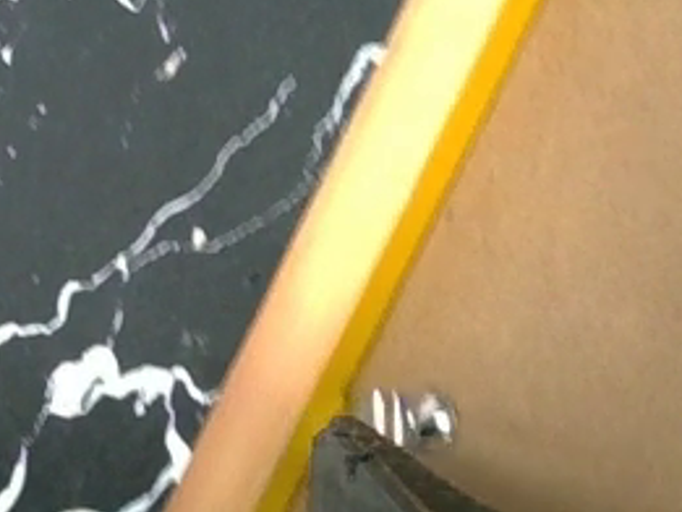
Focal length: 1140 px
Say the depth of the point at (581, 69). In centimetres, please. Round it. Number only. 15
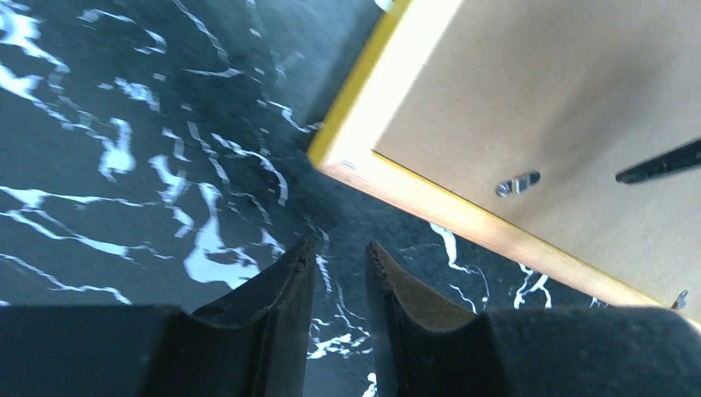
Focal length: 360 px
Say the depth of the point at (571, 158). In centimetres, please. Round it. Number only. 18
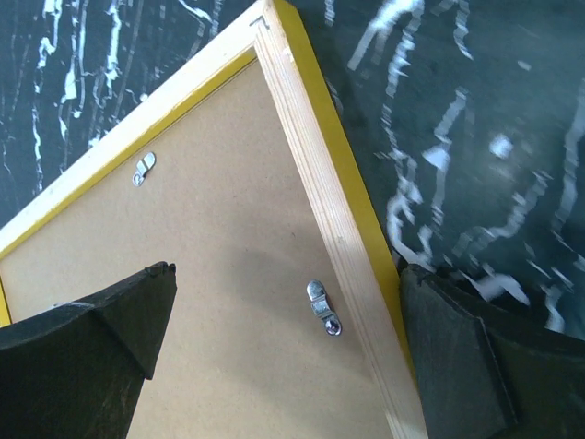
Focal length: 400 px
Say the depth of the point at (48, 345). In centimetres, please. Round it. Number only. 8
